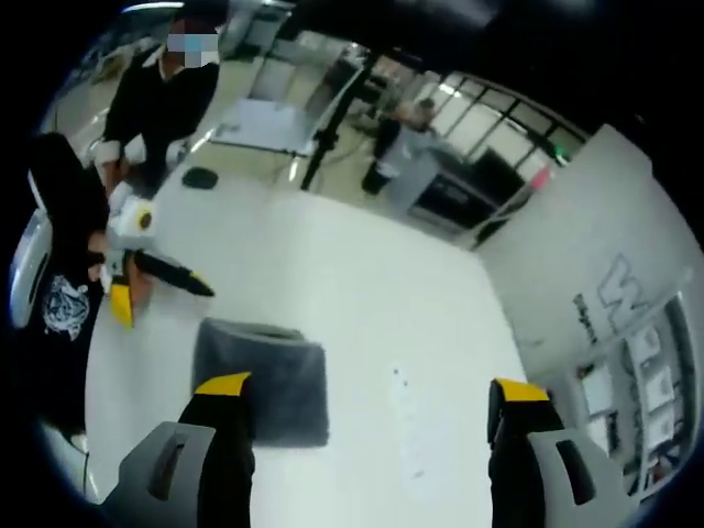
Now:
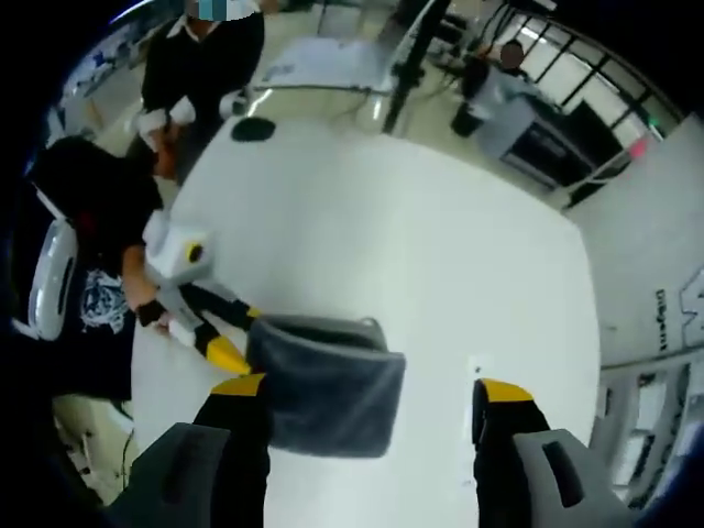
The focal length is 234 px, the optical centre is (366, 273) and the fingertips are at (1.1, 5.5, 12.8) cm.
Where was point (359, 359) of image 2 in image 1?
[292, 351]
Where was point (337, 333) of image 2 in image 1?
[272, 336]
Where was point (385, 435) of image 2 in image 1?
[324, 425]
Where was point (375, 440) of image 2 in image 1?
[317, 431]
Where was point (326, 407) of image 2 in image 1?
[267, 398]
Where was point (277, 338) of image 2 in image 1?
[223, 332]
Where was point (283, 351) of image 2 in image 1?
[228, 343]
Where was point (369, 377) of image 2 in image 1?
[302, 369]
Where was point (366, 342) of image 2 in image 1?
[296, 339]
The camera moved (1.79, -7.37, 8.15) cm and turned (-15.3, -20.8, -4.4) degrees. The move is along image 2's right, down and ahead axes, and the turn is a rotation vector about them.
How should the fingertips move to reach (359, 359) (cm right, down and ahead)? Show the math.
Match in image 1: (292, 351)
Lens distortion: small
Corrected for the turn = (292, 351) rotated by (15.3, 20.8, 4.4) degrees = (378, 281)
Shift in y = 281 - 359 = -78 px
Pixels from centre = 281 - 273 = 8 px
Depth = (focal length * move down - pixels from centre * move ahead) / shift = (234 * (-7.37) - 8 * 8.15) / (-78) = (-1724.58 - 65.2) / (-78) = -1789.78 / (-78) = 22.9 cm
Right of the camera ≈ -0.8 cm
Down from the camera ≈ 8.9 cm
From the fingertips = (right, down, depth) - fingertips = (-0.8, 8.9, 22.9) - (1.1, 5.5, 12.8) = (-1.9, 3.4, 10.1) cm
Between the fingers? no
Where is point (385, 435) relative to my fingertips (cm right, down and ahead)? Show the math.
Match in image 1: (324, 425)
Lens distortion: too large to triangulate
Depth by eye ≈ 22.8 cm
Right of the camera ≈ 2.2 cm
Down from the camera ≈ 19.1 cm
From the fingertips = (right, down, depth) - fingertips = (2.2, 19.1, 22.8) - (1.1, 5.5, 12.8) = (1.1, 13.6, 10.0) cm
Between the fingers? no
